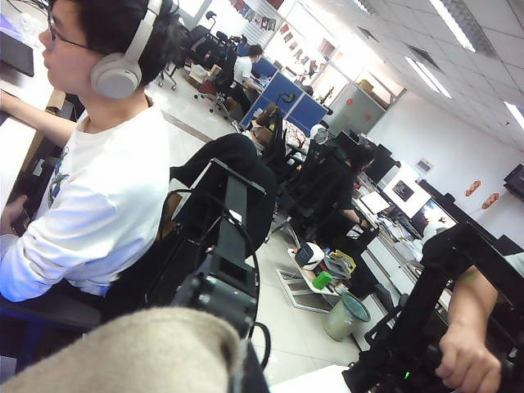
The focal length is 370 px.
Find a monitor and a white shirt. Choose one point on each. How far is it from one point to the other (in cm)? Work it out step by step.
Monitor: pixel (375, 204), depth ≈ 393.3 cm
White shirt: pixel (95, 224), depth ≈ 76.8 cm
Gap across the image ≈ 148.2 cm
Depth gap = 393.3 - 76.8 = 316.5 cm
Straight-line distance = sqrt(gap across the image^2 + depth gap^2) = sqrt(148.2^2 + 316.5^2) = 349.5 cm
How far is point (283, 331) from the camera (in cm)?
255.7
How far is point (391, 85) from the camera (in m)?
6.832
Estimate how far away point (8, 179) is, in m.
0.869
